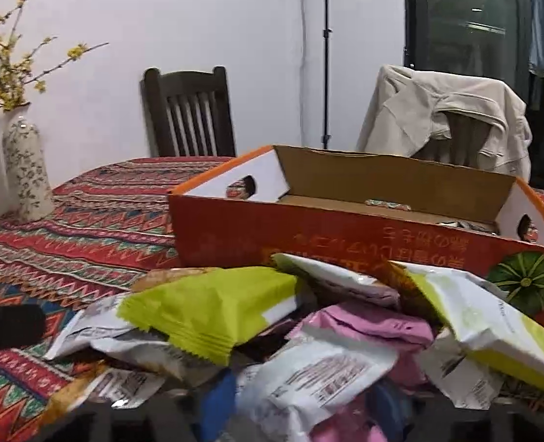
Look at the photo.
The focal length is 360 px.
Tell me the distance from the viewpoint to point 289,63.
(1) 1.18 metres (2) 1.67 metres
(2)
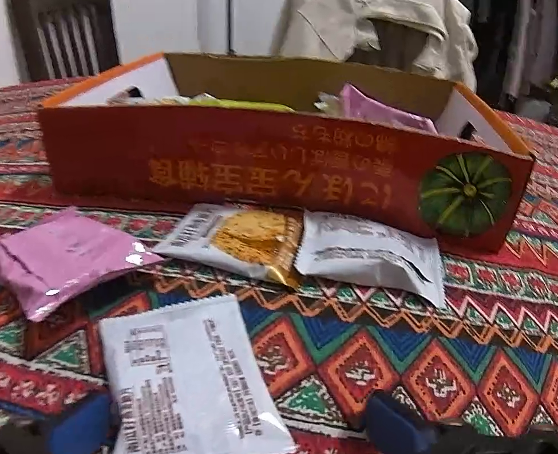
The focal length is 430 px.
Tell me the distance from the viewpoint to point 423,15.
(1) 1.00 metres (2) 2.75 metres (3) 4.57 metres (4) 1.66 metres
(1)
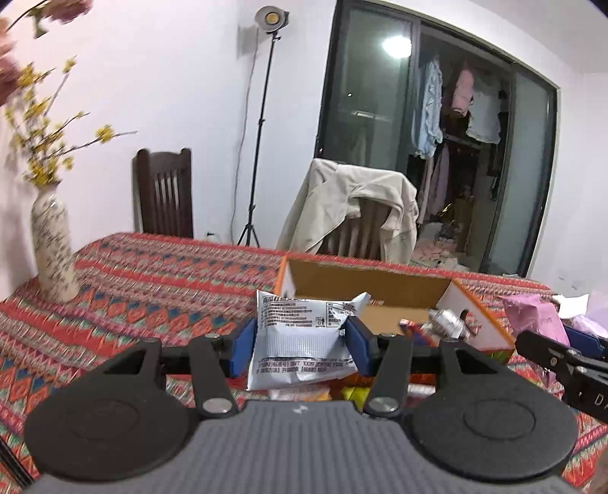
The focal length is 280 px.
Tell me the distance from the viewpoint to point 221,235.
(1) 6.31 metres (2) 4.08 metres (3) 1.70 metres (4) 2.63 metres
(3)
